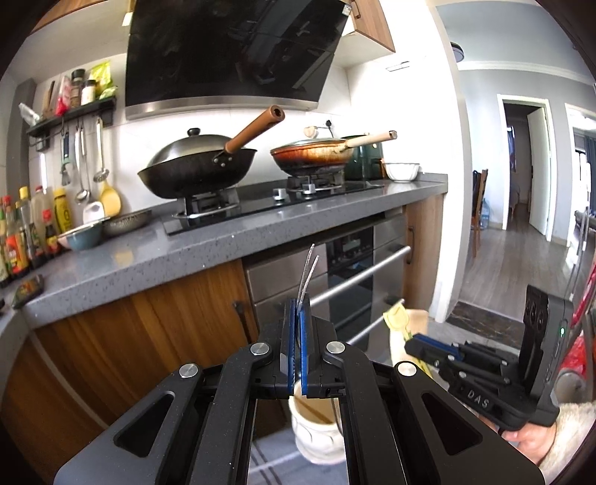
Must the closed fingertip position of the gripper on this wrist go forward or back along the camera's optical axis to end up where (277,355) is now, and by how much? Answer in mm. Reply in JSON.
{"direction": "back", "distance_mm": 51}

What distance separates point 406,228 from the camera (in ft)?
2.491

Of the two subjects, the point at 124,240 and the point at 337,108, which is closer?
the point at 124,240

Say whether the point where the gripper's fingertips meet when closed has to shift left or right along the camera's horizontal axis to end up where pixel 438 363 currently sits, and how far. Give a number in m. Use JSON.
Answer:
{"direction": "right", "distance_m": 0.123}

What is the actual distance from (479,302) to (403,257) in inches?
39.75

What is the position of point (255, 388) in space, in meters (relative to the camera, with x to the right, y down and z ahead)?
(-0.014, 0.047, 0.065)

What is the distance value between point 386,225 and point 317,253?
0.943ft

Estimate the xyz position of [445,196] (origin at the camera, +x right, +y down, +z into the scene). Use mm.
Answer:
(730, -250, 948)

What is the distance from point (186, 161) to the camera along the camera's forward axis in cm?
44.3

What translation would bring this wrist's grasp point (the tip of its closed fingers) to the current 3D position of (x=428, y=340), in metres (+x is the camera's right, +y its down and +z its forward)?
(0.128, 0.057, 0.054)

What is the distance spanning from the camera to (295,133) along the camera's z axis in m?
1.051

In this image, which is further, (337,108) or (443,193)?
(337,108)

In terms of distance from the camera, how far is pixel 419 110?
889mm

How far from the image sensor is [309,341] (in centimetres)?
8.3

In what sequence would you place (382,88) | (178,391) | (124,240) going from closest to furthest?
(178,391)
(124,240)
(382,88)

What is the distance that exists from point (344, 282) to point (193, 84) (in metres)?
0.848

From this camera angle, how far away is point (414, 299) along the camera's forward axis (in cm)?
96.7

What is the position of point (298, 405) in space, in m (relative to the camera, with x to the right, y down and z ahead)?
(0.000, 0.175, 0.210)

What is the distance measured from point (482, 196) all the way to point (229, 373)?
2.419 meters

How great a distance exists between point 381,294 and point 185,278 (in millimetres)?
631

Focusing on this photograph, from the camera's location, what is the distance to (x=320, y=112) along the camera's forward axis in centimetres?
110.1

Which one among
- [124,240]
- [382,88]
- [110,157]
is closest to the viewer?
[124,240]

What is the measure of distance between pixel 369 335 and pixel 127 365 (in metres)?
0.757

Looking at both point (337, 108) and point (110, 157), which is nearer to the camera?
point (110, 157)

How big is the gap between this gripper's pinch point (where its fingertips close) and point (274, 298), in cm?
35.6

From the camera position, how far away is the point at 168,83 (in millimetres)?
562

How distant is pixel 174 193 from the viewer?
0.513m
